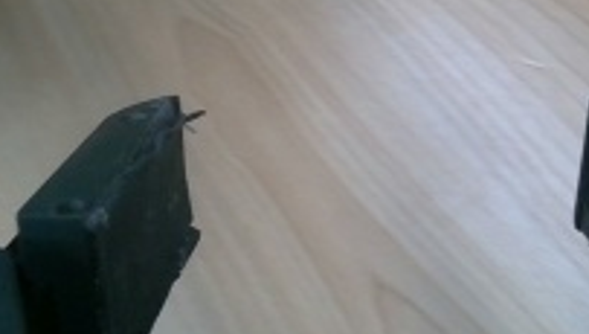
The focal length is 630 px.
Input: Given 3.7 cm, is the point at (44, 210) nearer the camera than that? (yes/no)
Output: no
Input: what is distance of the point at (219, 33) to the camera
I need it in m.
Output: Approximately 0.235 m.
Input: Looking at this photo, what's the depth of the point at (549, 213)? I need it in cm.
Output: 17.3 cm.
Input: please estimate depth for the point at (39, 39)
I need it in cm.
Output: Somewhere near 26.1 cm.
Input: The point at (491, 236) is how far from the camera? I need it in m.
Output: 0.176 m, roughly.
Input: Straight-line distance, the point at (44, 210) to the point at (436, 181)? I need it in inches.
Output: Just about 5.4 in.
